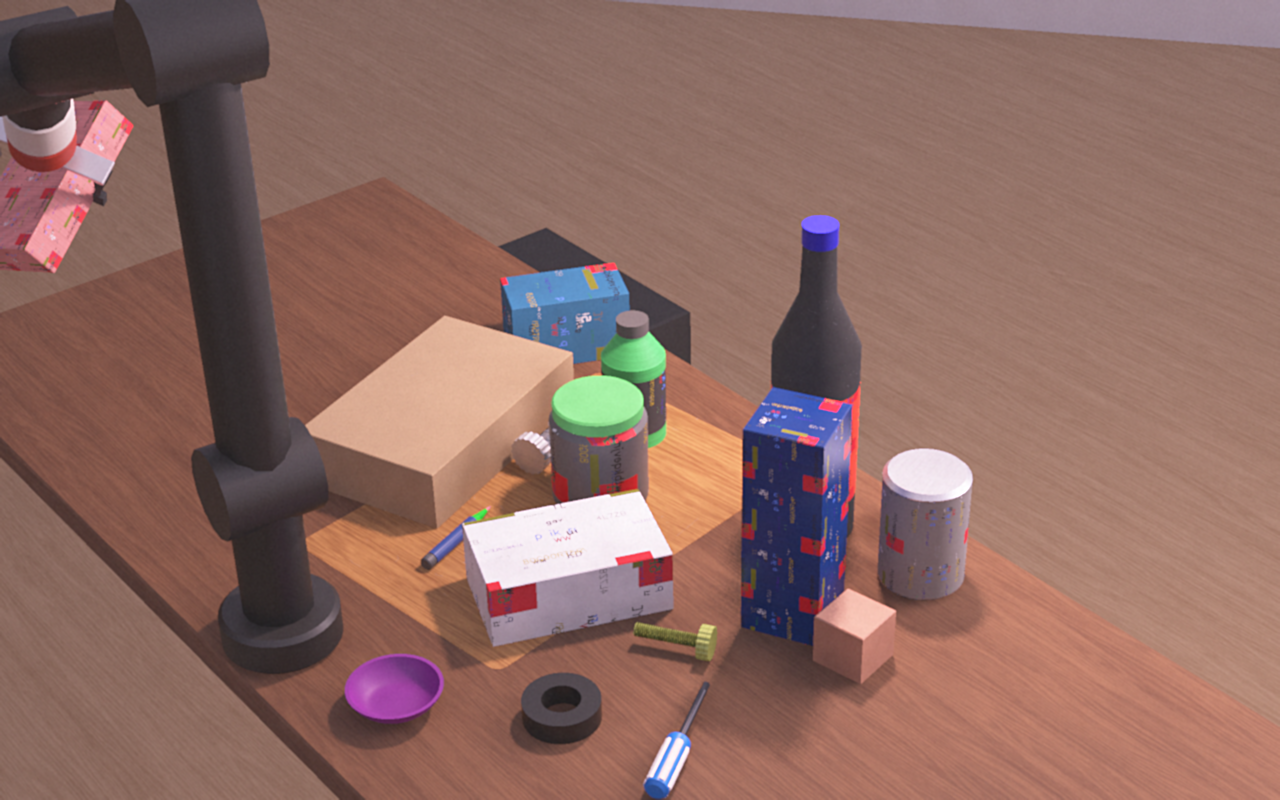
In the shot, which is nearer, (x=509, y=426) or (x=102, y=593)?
(x=509, y=426)

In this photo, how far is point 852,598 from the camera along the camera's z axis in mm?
1642

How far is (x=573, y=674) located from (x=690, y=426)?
396 millimetres

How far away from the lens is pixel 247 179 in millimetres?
1451

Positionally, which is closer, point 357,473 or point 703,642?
point 703,642

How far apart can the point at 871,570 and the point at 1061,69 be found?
11.177 feet

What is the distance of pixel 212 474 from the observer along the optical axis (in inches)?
61.32

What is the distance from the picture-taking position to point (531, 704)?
158.4 cm

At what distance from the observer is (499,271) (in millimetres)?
2207

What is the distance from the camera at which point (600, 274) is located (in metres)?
2.046

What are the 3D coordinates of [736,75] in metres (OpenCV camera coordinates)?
(0.235, -0.789, 4.924)

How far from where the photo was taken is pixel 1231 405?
11.994ft

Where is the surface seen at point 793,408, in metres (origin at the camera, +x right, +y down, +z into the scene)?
(0.122, 0.007, 1.602)

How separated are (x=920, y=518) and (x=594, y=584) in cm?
27.4

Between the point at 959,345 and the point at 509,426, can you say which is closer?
the point at 509,426

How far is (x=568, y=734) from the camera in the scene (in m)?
1.567

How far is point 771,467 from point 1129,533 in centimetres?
189.7
